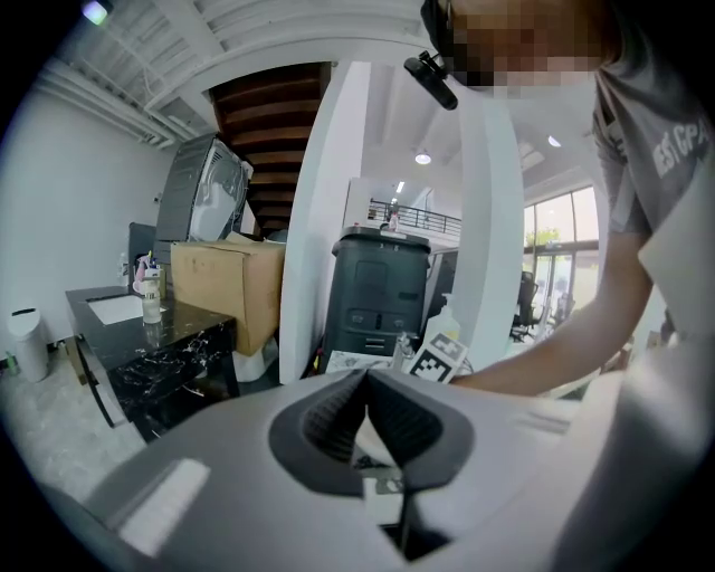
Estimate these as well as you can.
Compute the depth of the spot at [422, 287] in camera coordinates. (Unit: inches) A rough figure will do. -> 37 inches
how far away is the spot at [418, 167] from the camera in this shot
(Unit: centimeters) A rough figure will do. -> 485 centimeters
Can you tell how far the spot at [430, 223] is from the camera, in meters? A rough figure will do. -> 5.67 meters
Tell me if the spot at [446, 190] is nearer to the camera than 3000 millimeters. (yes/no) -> no
